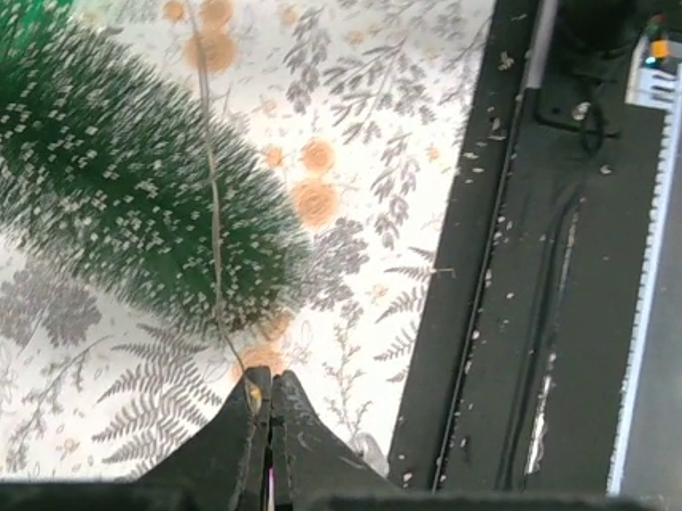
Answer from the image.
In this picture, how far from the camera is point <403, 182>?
21.1 inches.
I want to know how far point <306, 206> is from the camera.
20.7 inches.
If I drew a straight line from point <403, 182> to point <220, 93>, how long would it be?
7.1 inches.
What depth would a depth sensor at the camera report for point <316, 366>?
19.2 inches.
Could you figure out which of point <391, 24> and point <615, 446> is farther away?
Point <391, 24>.
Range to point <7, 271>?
19.5 inches.
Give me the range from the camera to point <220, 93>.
21.8 inches.
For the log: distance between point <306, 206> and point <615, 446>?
12.0 inches.
